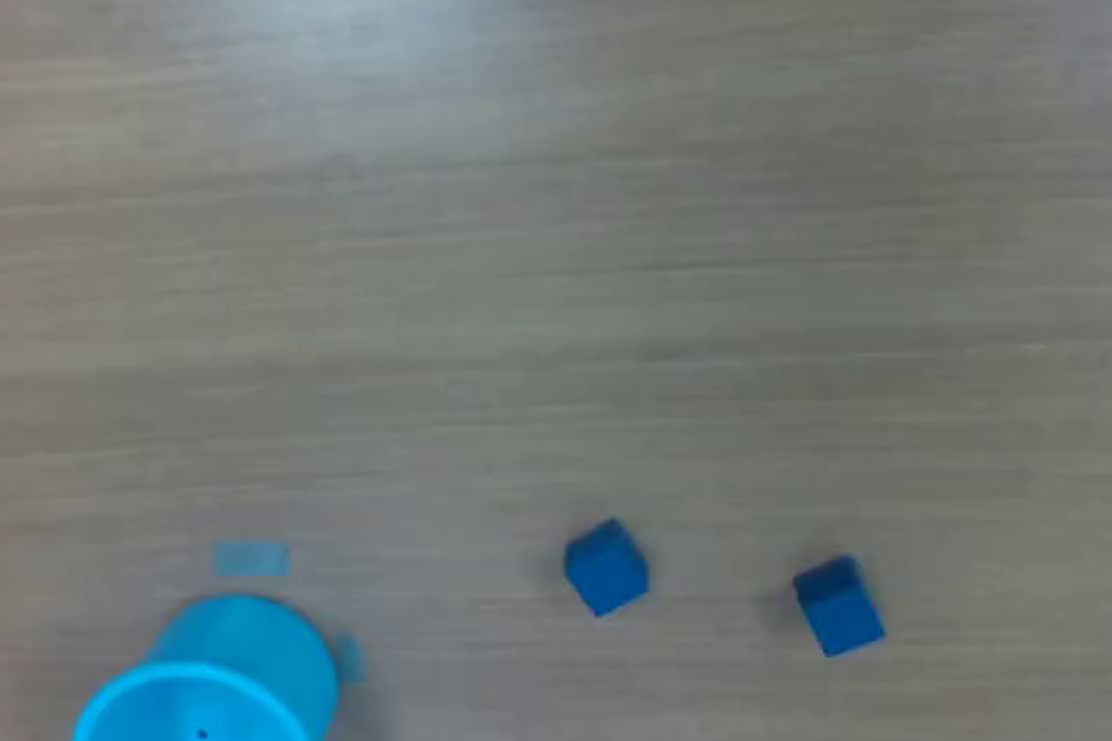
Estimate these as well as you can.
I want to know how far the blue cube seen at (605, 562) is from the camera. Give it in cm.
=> 49.6 centimetres or so.
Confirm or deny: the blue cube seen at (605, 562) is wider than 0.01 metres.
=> Yep.
